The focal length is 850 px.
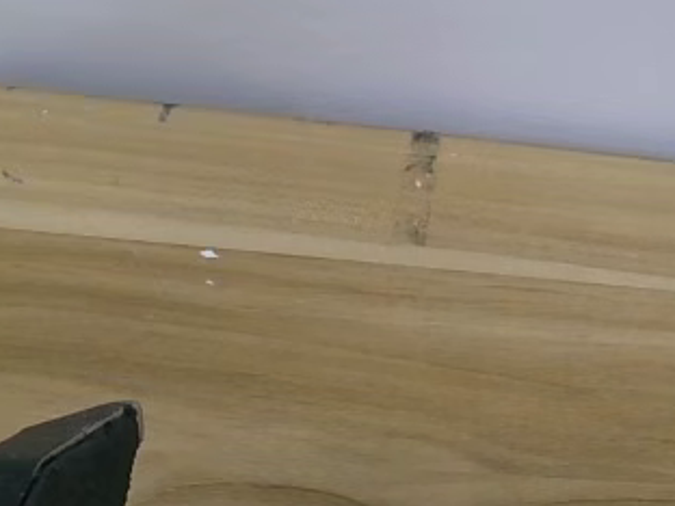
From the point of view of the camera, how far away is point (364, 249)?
0.218 meters

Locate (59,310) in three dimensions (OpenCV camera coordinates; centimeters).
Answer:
(-6.2, 1.3, 19.2)

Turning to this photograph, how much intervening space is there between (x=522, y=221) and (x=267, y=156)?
0.074 meters

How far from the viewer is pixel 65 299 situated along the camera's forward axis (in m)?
0.195

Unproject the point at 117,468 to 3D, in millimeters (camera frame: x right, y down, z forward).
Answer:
(-24, 24, 93)

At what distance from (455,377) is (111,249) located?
3.47 inches

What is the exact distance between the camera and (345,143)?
0.252 m

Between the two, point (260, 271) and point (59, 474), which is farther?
point (260, 271)

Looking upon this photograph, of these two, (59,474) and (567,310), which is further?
(567,310)

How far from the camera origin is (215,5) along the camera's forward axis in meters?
0.268

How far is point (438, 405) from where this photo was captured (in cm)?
18.5

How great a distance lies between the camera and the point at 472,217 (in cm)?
23.3

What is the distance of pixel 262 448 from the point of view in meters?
0.172

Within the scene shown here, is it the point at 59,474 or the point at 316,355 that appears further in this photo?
the point at 316,355

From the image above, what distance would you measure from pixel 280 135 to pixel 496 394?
0.344 feet

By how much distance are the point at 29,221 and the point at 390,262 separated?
0.296ft

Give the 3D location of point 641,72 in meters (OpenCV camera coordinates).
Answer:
(0.096, -0.056, 0.268)

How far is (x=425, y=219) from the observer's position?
0.230 meters

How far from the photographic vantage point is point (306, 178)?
237 millimetres

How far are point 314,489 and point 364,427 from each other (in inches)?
0.75
